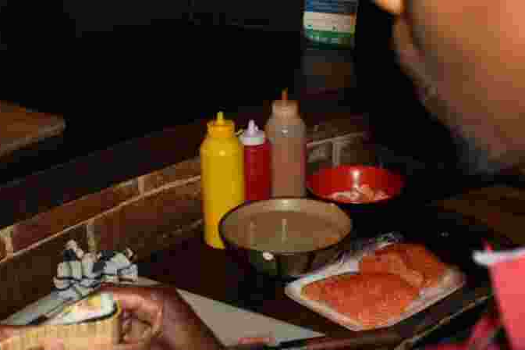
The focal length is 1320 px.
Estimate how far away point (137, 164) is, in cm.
213.8
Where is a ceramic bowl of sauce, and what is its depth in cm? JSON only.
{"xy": [285, 233], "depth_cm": 211.3}
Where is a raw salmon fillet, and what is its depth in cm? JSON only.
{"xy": [363, 295], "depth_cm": 199.5}
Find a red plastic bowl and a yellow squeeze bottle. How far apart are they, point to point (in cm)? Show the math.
Red plastic bowl: pixel (352, 180), depth ~ 230.6 cm
Yellow squeeze bottle: pixel (220, 174), depth ~ 214.1 cm
Offset across the image ~ 23.5 cm
Depth offset = 230.6 - 214.1 = 16.5 cm
Distance = sqrt(offset across the image**2 + depth offset**2) = sqrt(23.5**2 + 16.5**2) = 28.7 cm
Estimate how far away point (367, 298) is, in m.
1.989
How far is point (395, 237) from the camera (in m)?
2.187
